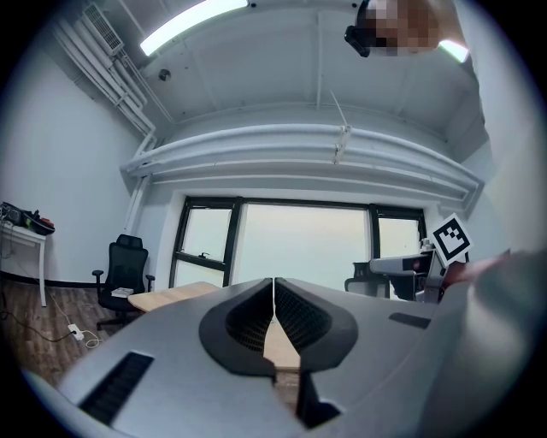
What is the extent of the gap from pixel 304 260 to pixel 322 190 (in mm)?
795

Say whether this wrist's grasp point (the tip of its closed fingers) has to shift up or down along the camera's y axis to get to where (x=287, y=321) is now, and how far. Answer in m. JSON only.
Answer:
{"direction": "down", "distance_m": 0.028}

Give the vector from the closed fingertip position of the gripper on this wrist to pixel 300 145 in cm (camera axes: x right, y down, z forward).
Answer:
(22.7, -65.8, 89.4)

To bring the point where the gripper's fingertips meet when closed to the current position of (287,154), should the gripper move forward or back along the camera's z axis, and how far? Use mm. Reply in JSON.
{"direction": "forward", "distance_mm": 960}

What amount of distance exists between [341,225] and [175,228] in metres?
2.238

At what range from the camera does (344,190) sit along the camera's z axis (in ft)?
3.918

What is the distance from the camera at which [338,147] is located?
93.3 centimetres

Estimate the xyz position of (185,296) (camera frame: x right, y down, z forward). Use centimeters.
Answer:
(-62.3, 57.2, 73.6)

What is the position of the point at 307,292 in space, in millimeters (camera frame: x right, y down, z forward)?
(23, 51, 78)

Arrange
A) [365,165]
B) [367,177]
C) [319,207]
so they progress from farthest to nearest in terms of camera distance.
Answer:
[319,207]
[367,177]
[365,165]

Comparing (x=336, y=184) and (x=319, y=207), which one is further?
(x=319, y=207)

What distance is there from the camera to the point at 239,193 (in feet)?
4.986

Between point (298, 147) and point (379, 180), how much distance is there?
3.298ft

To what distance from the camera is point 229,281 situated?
1369mm

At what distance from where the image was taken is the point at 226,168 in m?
1.441

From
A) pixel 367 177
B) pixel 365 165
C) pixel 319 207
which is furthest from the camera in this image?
pixel 319 207

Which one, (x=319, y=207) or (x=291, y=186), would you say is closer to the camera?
(x=291, y=186)

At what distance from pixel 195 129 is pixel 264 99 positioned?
1.217m

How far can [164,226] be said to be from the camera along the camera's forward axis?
4.671 ft

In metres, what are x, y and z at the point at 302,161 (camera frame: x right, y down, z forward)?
(0.288, -0.531, 1.156)

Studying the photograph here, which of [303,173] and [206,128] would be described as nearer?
[303,173]

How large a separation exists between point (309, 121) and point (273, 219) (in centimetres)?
136.1

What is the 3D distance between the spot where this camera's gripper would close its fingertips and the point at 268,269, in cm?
143.7

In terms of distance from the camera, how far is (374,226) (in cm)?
129.9

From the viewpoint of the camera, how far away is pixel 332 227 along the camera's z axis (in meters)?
1.456

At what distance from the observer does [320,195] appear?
1.343 m

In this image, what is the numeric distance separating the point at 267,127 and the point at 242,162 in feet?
1.573
